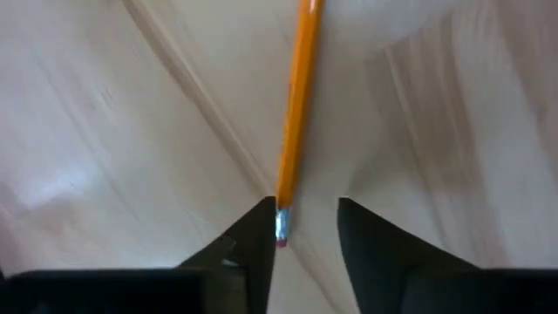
Teleop question: on the wrist feed, do I drive up or down to aim at the thick yellow pencil? Answer in JSON.
Answer: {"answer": "up"}
How far in the gripper's pointing direction does the thick yellow pencil lie beyond the fingertips? Answer in mm. Answer in JSON.
Answer: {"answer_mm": 8}
